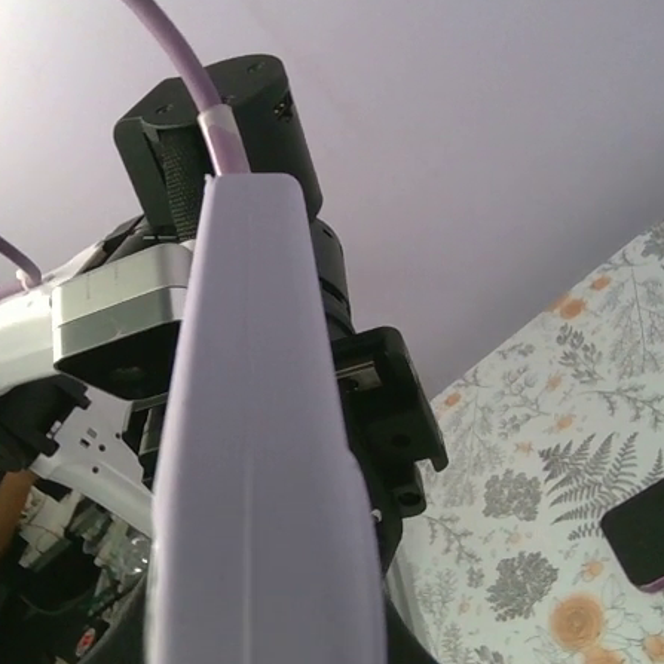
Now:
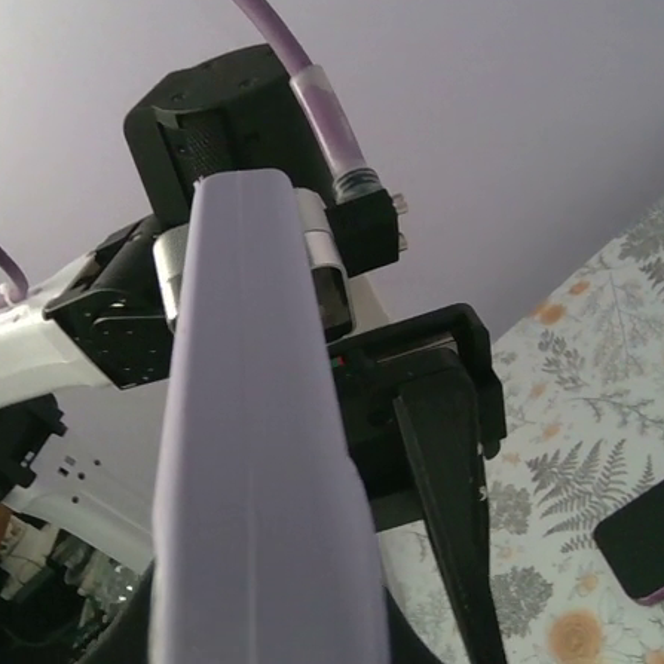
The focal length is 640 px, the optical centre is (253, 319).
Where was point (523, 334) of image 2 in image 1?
[542, 328]
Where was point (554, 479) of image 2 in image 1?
[565, 469]
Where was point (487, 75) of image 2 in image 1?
[518, 68]
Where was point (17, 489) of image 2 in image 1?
[41, 457]
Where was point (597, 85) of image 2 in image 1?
[629, 81]
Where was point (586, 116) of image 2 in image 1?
[615, 112]
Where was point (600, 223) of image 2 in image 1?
[625, 220]
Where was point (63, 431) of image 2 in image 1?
[86, 404]
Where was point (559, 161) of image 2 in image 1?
[586, 156]
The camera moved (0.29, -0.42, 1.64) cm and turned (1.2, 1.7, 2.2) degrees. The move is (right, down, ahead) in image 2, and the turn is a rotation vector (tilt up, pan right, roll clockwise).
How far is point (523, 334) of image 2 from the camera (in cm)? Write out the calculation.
In image 1: (542, 328)
Lens distortion: small
Corrected for the turn = (542, 328) rotated by (-1.2, -1.7, -2.2) degrees = (520, 331)
Shift in x = 520 - 523 = -3 px, too small to triangulate
Estimated depth ≈ 70.7 cm
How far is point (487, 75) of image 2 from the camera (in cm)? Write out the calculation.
In image 1: (518, 68)
Lens distortion: small
Corrected for the turn = (518, 68) rotated by (-1.2, -1.7, -2.2) degrees = (485, 77)
Shift in x = 485 - 487 = -2 px, too small to triangulate
Estimated depth ≈ 68.5 cm
